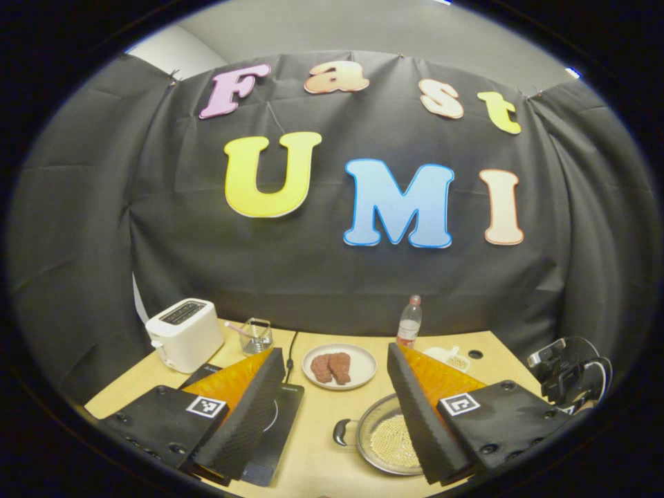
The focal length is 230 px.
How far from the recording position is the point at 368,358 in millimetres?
584

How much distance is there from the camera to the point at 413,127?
0.607m

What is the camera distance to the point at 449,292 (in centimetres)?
69.2

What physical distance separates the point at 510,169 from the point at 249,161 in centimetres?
97.4

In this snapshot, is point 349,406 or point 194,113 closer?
point 349,406

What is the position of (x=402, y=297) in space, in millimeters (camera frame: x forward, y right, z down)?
(716, 241, 187)

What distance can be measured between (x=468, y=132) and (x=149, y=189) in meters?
1.328

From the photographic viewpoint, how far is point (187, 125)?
2.084 ft

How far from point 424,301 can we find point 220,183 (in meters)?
0.861

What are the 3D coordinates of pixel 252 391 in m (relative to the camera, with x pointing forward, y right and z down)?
(0.080, -0.038, 0.078)

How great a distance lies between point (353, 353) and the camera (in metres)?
0.616

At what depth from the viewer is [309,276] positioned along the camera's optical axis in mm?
727

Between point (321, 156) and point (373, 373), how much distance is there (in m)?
0.743

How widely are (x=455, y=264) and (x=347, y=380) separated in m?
0.539

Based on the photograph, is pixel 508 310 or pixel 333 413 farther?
pixel 508 310

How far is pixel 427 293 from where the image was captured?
0.701 m

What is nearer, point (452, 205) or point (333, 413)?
point (333, 413)

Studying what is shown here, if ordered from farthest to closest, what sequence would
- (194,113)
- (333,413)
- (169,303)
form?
1. (169,303)
2. (194,113)
3. (333,413)

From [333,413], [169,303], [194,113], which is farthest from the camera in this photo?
[169,303]

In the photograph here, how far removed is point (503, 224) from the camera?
628 millimetres

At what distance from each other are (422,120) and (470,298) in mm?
746

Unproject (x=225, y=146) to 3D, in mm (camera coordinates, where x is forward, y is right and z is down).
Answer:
(652, -385, -420)

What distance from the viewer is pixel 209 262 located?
74.3 centimetres
